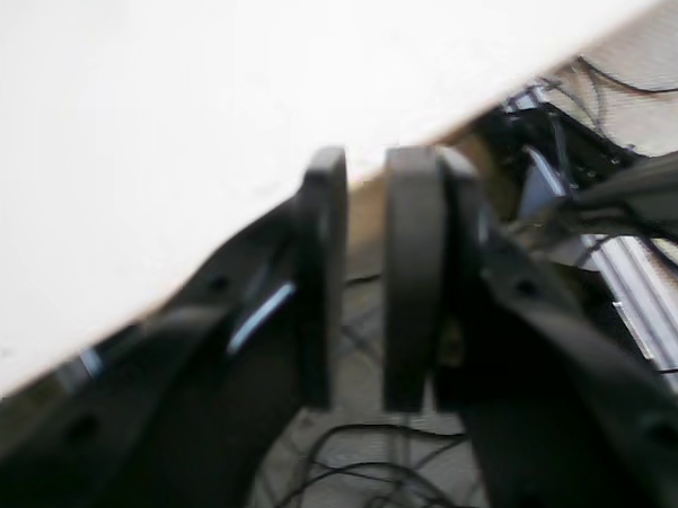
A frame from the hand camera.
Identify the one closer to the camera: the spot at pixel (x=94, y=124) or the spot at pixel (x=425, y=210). the spot at pixel (x=425, y=210)
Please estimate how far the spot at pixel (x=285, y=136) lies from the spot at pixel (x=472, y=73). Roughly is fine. 6 cm
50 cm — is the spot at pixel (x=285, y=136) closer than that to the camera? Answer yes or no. yes
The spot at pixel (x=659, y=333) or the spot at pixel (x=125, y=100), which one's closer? the spot at pixel (x=125, y=100)
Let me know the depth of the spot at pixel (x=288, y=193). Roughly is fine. 20 cm
